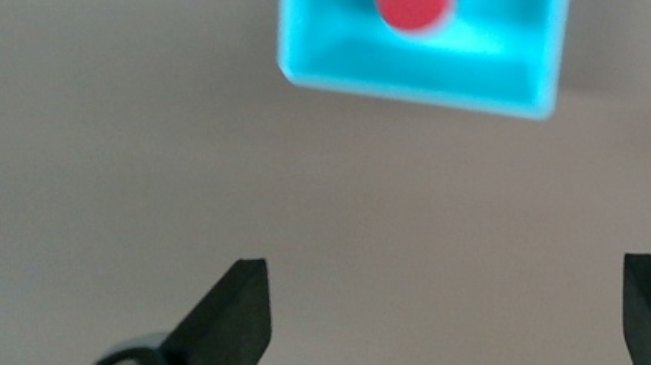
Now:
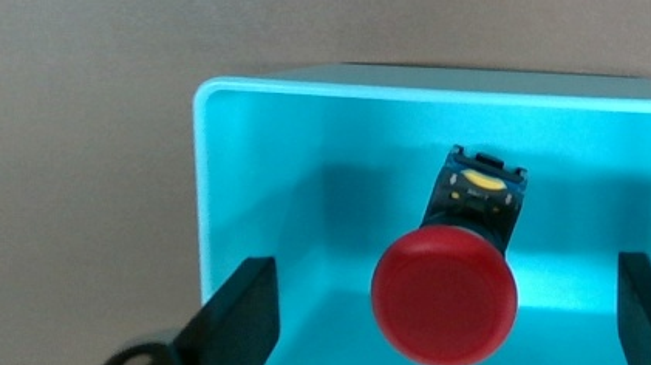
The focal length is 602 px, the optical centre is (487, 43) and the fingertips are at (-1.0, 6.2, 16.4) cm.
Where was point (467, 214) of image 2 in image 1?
out of view
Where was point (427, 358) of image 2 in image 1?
[401, 26]
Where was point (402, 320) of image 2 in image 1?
[390, 5]
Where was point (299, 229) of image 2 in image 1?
out of view
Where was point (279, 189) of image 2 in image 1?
out of view
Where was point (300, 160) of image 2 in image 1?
out of view
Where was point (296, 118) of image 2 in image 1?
out of view
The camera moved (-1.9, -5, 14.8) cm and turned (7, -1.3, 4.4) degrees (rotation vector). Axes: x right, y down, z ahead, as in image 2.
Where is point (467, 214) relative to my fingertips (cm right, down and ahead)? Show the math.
Same point in image 1: out of view, so can't triangulate
Estimated depth ≈ 16.9 cm
Right of the camera = (x - centre x) · depth / focal length = (467 - 487) · 16.9 / 602 = -0.6 cm
Down from the camera = (y - centre y) · depth / focal length = (214 - 43) · 16.9 / 602 = 4.8 cm
From the fingertips = (right, down, depth) - fingertips = (-0.6, 4.8, 16.9) - (-1.0, 6.2, 16.4) = (0.4, -1.4, 0.5) cm
Between the fingers? maybe
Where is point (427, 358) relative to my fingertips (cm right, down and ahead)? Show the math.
Same point in image 1: (401, 26)
Lens distortion: small
Without the rotation = (401, 26) rotated by (-7, 1.3, -4.4) degrees = (416, 106)
Parallax in y = 106 - 358 = -252 px
Pixels from centre = 106 - 43 = 63 px
Depth = (focal length · move down - pixels from centre · move ahead) / parallax = (602 · (-5) - 63 · 14.8) / (-252) = (-3010 - 932.4) / (-252) = -3942.4 / (-252) = 15.6 cm
Right of the camera = (x - centre x) · depth / focal length = (427 - 487) · 15.6 / 602 = -1.6 cm
Down from the camera = (y - centre y) · depth / focal length = (358 - 43) · 15.6 / 602 = 8.2 cm
From the fingertips = (right, down, depth) - fingertips = (-1.6, 8.2, 15.6) - (-1.0, 6.2, 16.4) = (-0.6, 2.0, -0.8) cm
Between the fingers? no
